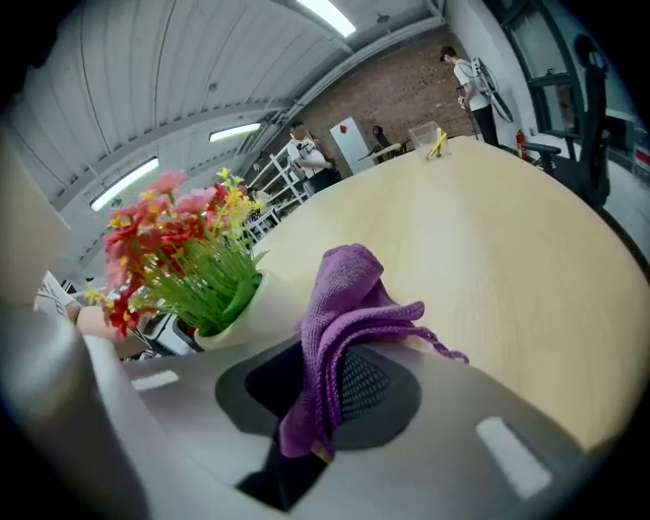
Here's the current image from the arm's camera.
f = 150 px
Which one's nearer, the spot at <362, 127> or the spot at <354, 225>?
spot at <354, 225>
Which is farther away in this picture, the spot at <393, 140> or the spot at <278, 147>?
spot at <278, 147>
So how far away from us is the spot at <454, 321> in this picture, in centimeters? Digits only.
9.5
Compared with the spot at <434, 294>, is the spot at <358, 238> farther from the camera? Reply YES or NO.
YES
